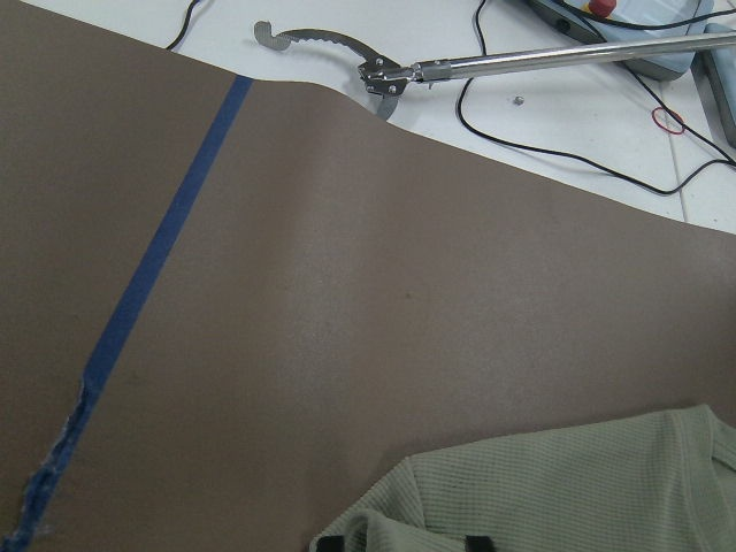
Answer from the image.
Operator: Say the depth of the surface at (232, 332).
Robot: 0.237 meters
Operator: Which has more distance from the camera: the surface at (161, 168) or the surface at (260, 414)?
Robot: the surface at (161, 168)
Operator: am i right that the surface at (372, 426) is further from camera than the surface at (618, 397)
Robot: no
Operator: Need depth of the surface at (474, 106) from the camera.
Robot: 0.530 meters
Operator: How far is the surface at (372, 426) away from the surface at (161, 168)?
Robot: 0.165 meters
Operator: What's the distance from my viewpoint to the surface at (426, 37)?
Robot: 0.569 meters
Operator: So how far is the surface at (426, 37) from the surface at (260, 414)?
Robot: 0.479 meters
